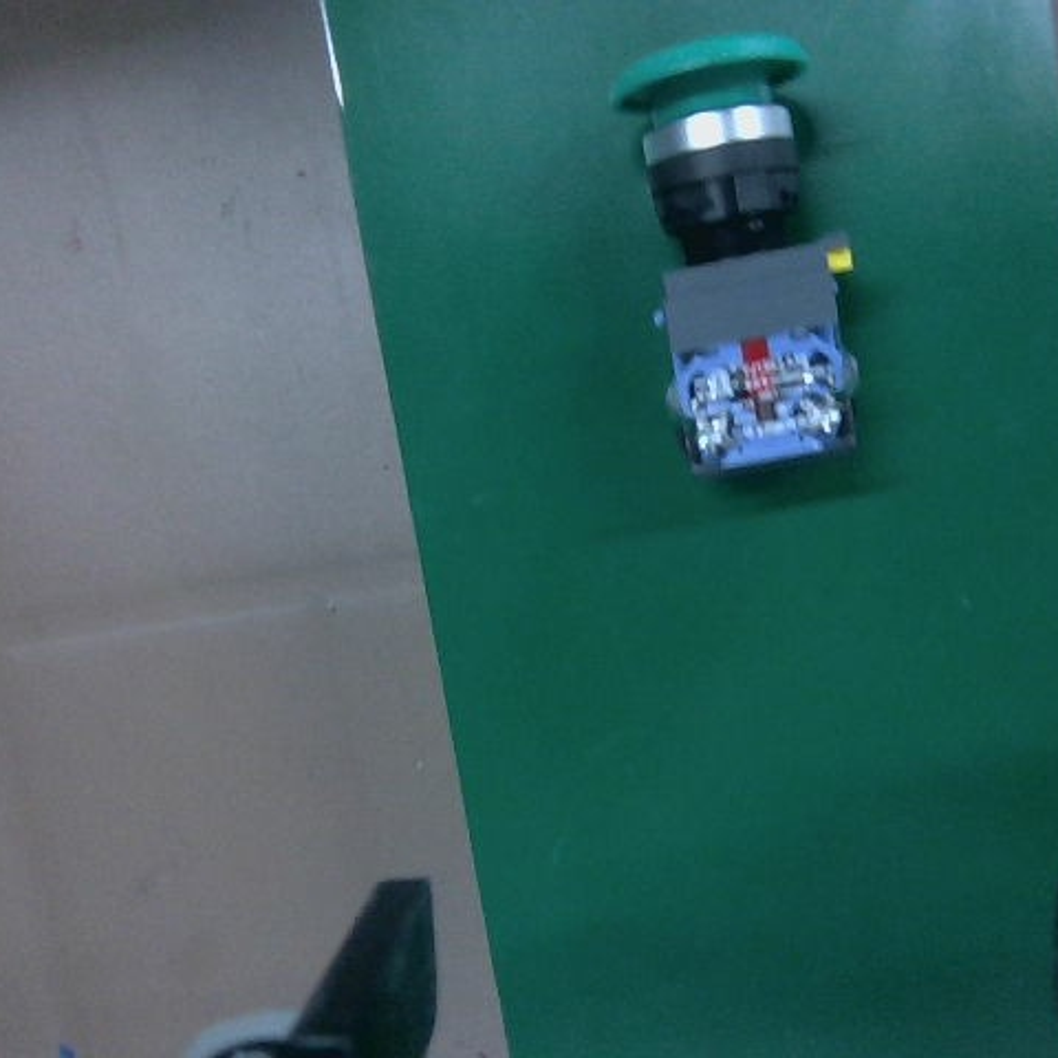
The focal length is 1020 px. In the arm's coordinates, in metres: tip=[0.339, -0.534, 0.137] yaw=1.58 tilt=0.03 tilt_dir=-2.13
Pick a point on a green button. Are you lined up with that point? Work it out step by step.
Green button: at (743, 287)
Going straight down, the gripper lands at: (726, 771)
Offset right in the image: about 0.003 m
Offset up in the image: about 0.102 m
Image right, in the arm's axes = (cos(yaw), sin(yaw)) = (cos(1.58), sin(1.58)) = (-0.009, 1.000)
Image up, in the arm's axes = (-sin(yaw), cos(yaw)) = (-1.000, -0.009)
Move = offset right * image right + offset up * image up = 0.003 * (-0.009, 1.000) + 0.102 * (-1.000, -0.009) = (-0.102, 0.002) m
Goal = tip + move = (0.339, -0.534) + (-0.102, 0.002) = (0.237, -0.532) m
Distance to move = sqrt((-0.102)^2 + 0.002^2) = 0.102 m
Lined up (within 0.02 m)? 0.102 >= 0.02, so no
